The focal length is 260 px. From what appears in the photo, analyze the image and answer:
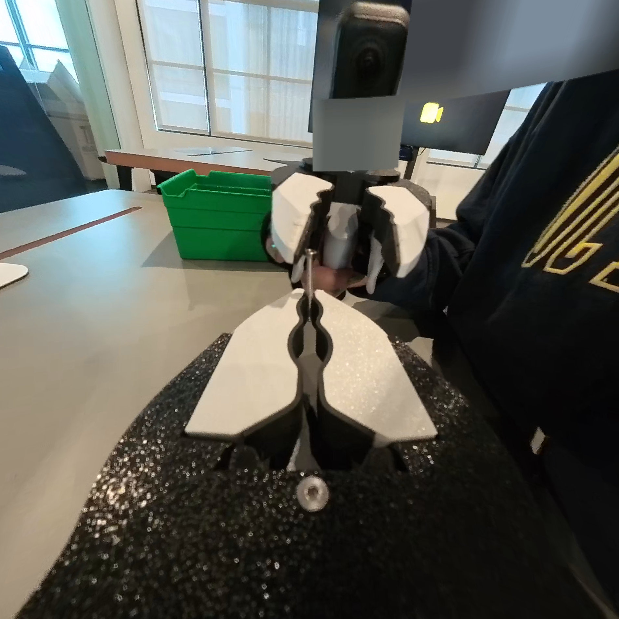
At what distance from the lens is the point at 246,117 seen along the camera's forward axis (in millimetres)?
3565

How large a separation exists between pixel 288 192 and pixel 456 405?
0.120 m

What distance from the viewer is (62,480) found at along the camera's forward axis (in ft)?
0.474

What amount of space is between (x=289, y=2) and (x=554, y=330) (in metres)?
4.488

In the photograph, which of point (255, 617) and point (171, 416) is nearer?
point (255, 617)

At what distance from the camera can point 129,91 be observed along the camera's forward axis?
3357mm

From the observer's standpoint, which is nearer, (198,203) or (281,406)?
(281,406)

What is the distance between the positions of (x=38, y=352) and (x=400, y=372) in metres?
0.290

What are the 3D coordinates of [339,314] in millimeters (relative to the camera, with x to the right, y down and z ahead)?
(12, 2, 107)

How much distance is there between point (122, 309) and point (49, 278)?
12.6 centimetres

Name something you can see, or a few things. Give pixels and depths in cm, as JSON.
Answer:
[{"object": "thin silver metal screw", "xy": [309, 284], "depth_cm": 12.5}, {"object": "grey tabletop", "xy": [81, 319], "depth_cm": 25.9}]

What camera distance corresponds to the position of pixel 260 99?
3460 millimetres

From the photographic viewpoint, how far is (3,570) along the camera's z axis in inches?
4.49

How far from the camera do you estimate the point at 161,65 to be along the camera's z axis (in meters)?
3.323

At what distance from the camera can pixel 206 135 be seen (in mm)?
3632

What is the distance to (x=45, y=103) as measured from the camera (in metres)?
2.899

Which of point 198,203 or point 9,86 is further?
point 9,86

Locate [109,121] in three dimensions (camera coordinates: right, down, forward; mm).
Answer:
(-2491, -2335, 3297)
